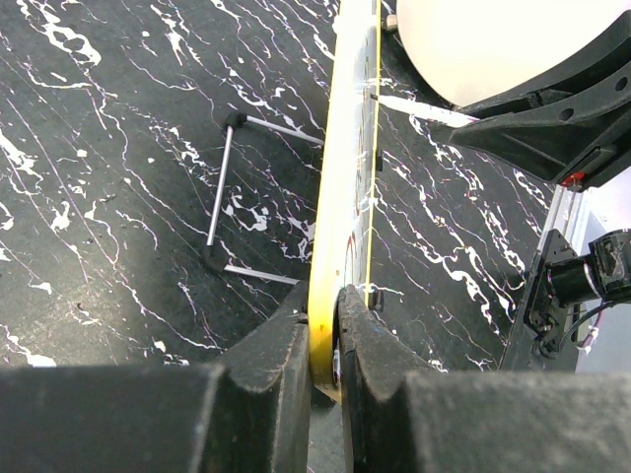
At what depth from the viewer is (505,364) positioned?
1.622 ft

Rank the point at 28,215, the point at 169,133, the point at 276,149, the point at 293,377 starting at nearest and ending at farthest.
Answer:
1. the point at 293,377
2. the point at 28,215
3. the point at 169,133
4. the point at 276,149

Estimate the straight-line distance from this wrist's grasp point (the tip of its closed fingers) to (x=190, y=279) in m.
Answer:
0.21

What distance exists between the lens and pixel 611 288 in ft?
1.66

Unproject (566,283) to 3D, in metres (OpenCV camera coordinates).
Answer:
(0.342, 0.064, 0.565)

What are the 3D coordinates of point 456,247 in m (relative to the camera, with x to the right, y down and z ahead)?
(0.174, 0.014, 0.517)

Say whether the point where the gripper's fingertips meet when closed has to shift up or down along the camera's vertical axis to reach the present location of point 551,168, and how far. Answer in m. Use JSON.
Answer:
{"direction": "up", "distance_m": 0.067}

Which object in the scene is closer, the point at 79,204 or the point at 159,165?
the point at 79,204

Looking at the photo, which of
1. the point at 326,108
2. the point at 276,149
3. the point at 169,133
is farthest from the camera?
the point at 326,108

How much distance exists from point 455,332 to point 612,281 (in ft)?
0.71

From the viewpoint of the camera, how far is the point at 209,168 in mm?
371

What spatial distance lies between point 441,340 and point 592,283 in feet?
0.82

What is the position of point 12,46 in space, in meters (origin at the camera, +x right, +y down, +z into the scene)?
(-0.222, -0.139, 0.317)

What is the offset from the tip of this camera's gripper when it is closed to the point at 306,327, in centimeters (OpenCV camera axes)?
(-0.5, 0.3, -4.5)

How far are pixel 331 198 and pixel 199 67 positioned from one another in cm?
33.6

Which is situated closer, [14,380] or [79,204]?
[14,380]

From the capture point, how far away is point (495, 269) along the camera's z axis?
545mm

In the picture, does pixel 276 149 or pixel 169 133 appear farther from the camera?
pixel 276 149

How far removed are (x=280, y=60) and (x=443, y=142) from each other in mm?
248

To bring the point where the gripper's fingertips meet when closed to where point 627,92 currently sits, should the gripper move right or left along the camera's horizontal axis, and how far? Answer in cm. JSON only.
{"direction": "right", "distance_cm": 16.1}

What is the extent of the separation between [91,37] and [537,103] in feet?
1.14

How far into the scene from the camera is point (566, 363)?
1.847ft

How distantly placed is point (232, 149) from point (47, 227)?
0.16m

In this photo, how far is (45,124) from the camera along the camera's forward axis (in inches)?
12.26

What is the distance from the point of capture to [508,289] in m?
0.55

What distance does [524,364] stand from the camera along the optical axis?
51.3 centimetres

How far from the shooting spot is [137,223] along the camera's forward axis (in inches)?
12.73
